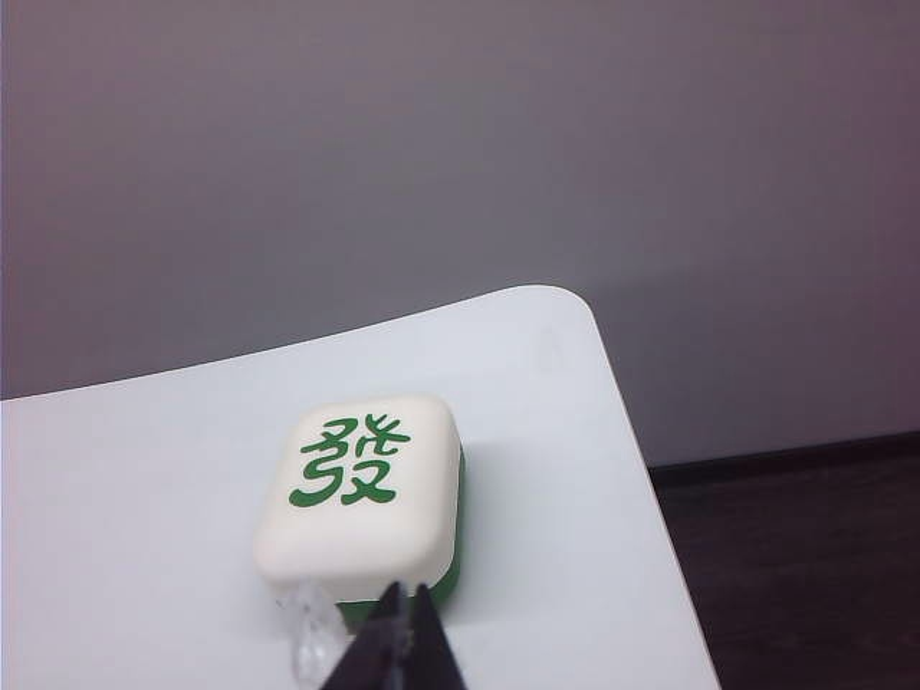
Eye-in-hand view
From fingertips to the foam mahjong at pixel (360,496), what's the distance? Use inches. Just the number. Answer: 7.5
